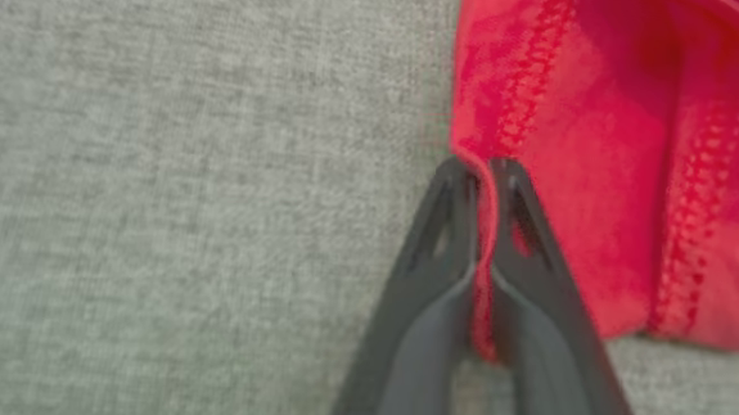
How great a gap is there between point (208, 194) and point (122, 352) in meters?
0.02

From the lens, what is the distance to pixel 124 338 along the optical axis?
3.46 inches

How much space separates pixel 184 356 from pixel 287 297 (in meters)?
0.01

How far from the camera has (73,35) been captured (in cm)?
10.1

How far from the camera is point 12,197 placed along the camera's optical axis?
9.2cm

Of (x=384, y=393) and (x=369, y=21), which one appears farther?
(x=369, y=21)

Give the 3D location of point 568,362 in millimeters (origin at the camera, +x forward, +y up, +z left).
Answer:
(69, -17, -22)

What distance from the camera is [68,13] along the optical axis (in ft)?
0.33

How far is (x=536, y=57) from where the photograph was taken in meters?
0.10

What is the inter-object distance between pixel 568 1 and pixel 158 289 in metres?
0.08

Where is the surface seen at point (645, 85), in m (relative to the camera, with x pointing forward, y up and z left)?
(0.101, 0.021, -0.047)

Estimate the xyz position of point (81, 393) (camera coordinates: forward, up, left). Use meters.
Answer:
(0.086, -0.023, 0.035)

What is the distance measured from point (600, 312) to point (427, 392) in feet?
0.12

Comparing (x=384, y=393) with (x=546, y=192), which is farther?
(x=546, y=192)

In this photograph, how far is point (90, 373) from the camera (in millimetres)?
86

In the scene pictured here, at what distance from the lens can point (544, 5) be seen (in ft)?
0.33

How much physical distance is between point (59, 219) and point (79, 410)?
0.03 m

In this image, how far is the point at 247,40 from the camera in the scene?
103 mm

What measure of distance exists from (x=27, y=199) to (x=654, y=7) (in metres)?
0.10

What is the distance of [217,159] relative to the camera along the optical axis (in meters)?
0.10

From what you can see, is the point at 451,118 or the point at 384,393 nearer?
the point at 384,393
